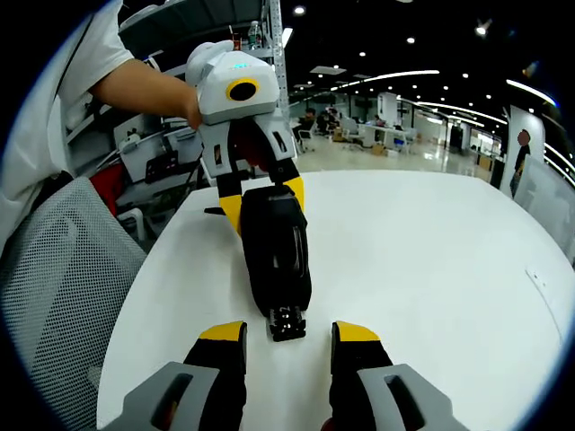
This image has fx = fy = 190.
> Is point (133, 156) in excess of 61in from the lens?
no
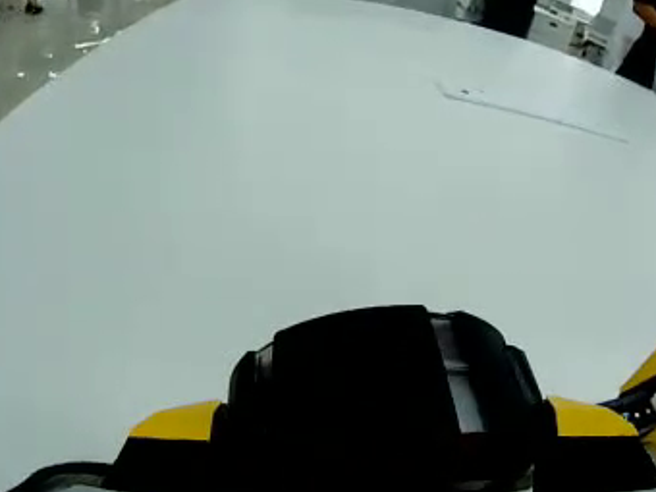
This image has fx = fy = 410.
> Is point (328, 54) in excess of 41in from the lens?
no
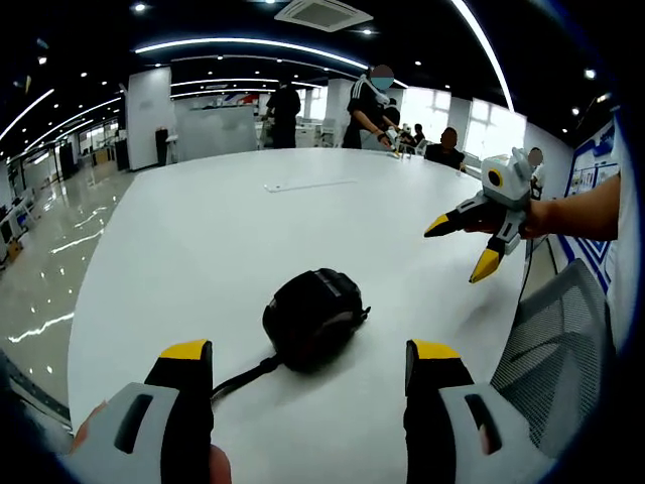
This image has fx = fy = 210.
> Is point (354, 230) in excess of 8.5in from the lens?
yes
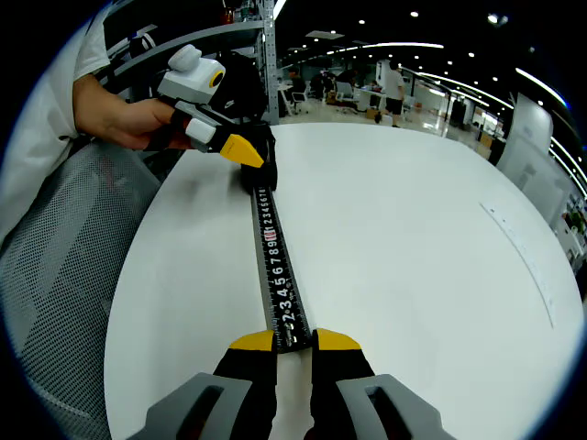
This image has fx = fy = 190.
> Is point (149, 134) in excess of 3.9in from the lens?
yes
